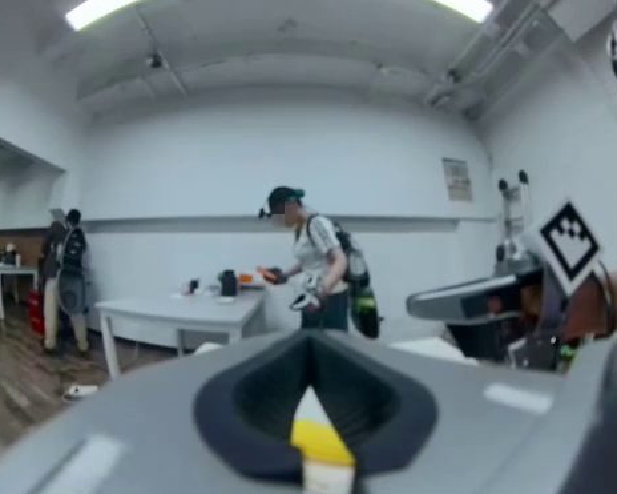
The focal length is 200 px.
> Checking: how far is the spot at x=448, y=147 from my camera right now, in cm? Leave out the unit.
210.6
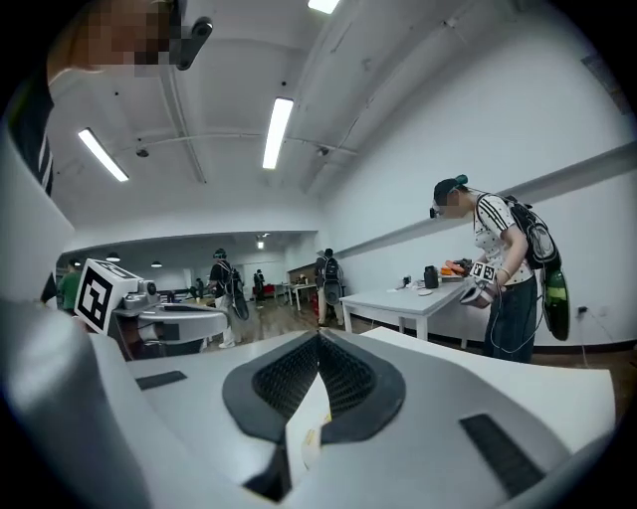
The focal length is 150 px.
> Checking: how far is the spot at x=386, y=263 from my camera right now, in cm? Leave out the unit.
221.6
